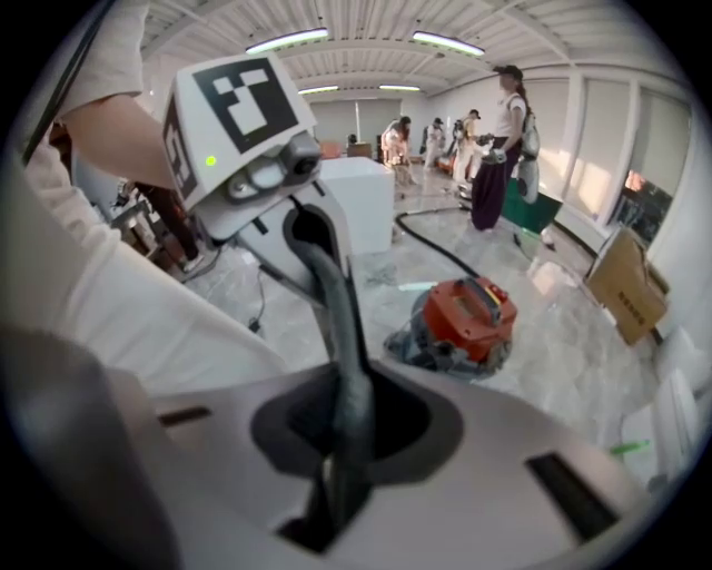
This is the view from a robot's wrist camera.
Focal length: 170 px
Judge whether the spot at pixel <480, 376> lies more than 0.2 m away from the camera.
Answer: yes
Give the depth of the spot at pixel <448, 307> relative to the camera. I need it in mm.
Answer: Measured from the camera, the spot at pixel <448, 307> is 360 mm away.
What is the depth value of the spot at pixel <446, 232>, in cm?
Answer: The camera sees the spot at pixel <446, 232> at a depth of 150 cm.
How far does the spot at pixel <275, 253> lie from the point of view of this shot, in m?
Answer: From where the picture was taken, the spot at pixel <275, 253> is about 0.12 m away.
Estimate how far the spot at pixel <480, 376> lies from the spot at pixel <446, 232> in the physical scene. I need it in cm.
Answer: The distance separating the spot at pixel <446, 232> and the spot at pixel <480, 376> is roughly 148 cm.
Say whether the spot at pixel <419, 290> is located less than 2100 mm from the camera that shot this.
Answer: yes
